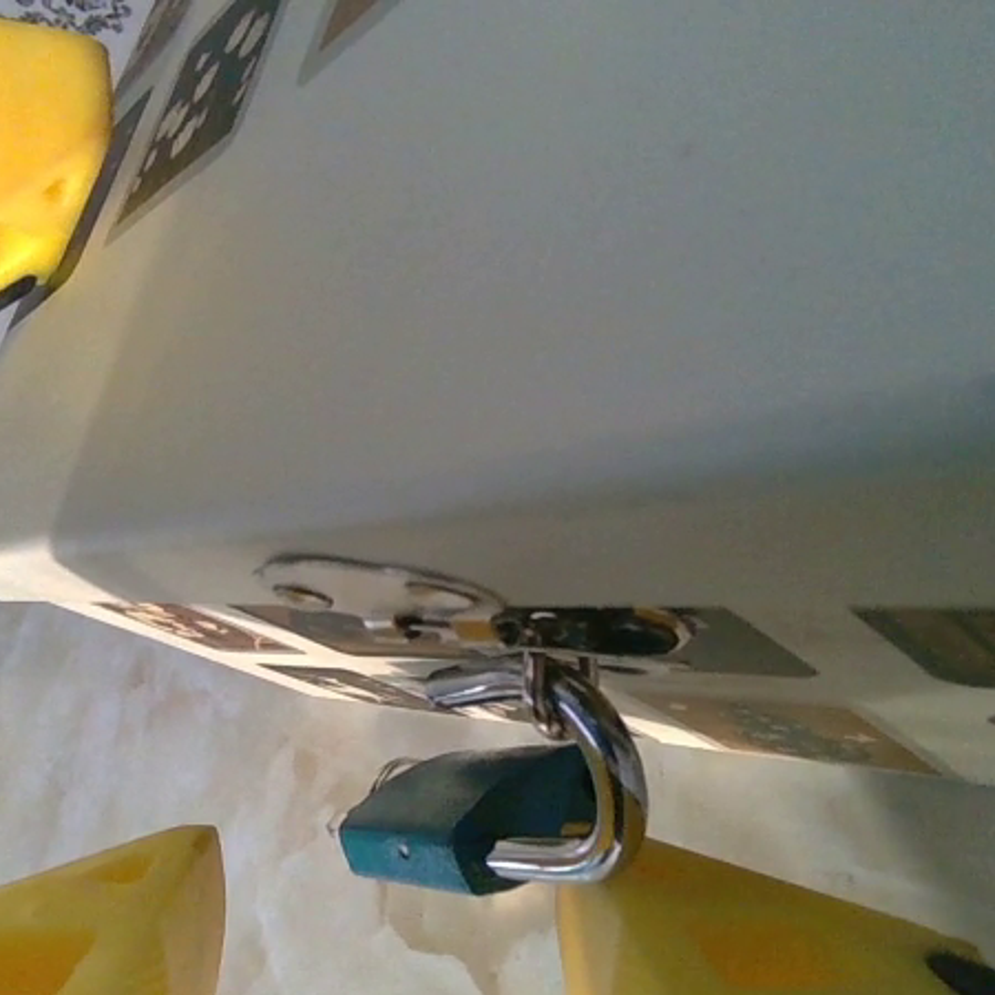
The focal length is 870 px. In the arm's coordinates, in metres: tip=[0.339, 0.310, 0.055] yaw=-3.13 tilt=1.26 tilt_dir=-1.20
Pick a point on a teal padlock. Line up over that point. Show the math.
Teal padlock: at (463, 825)
Spot straight below the gripper: (391, 868)
Gap right in the image ≈ 0.017 m
Gap up in the image ≈ -0.001 m
Image right, in the arm's axes = (cos(yaw), sin(yaw)) = (cos(-3.13), sin(-3.13)) = (-1.000, -0.012)
Image up, in the arm's axes = (-sin(yaw), cos(yaw)) = (0.012, -1.000)
Move = gap right × image right + gap up × image up = 0.017 × (-1.000, -0.012) + (-0.001) × (0.012, -1.000) = (-0.017, 0.001) m
Goal = tip + move = (0.339, 0.310) + (-0.017, 0.001) = (0.322, 0.311) m
Distance to move = √((-0.017)² + 0.001²) = 0.017 m
Lined up before the move (within 0.02 m)? 0.017 < 0.02, so yes
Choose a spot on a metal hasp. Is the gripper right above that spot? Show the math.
Metal hasp: at (385, 600)
Spot straight below the gripper: (391, 868)
Gap right in the image ≈ 0.027 m
Gap up in the image ≈ 0.010 m
Image right, in the arm's axes = (cos(yaw), sin(yaw)) = (cos(-3.13), sin(-3.13)) = (-1.000, -0.012)
Image up, in the arm's axes = (-sin(yaw), cos(yaw)) = (0.012, -1.000)
Move = gap right × image right + gap up × image up = 0.027 × (-1.000, -0.012) + 0.010 × (0.012, -1.000) = (-0.027, -0.010) m
Goal = tip + move = (0.339, 0.310) + (-0.027, -0.010) = (0.312, 0.300) m
Distance to move = √((-0.027)² + (-0.010)²) = 0.029 m
Lined up (within 0.02 m)? 0.029 ≥ 0.02, so no
